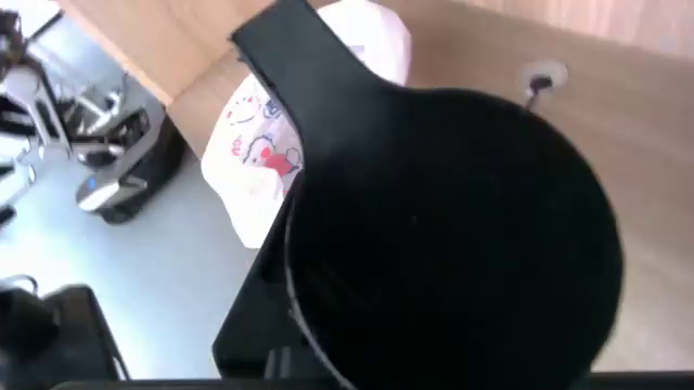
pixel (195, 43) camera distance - 0.740 metres
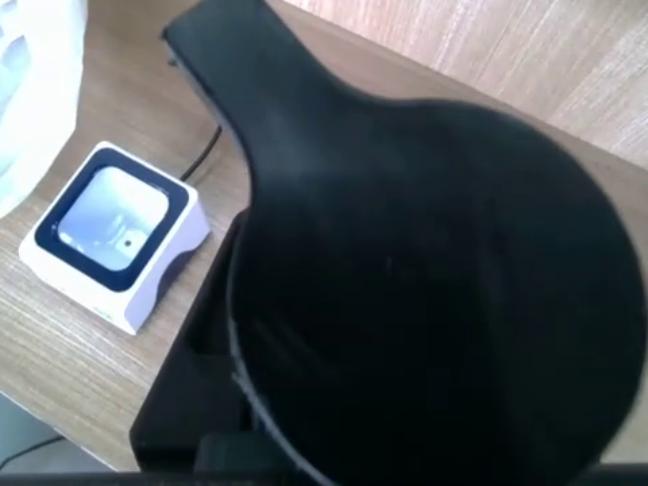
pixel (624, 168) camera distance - 0.481 metres
